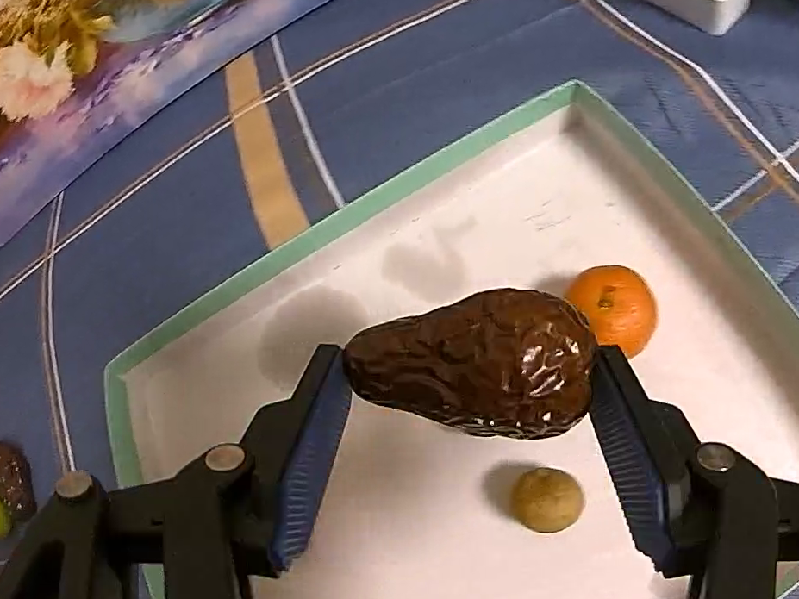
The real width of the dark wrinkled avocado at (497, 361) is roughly 0.030 m.
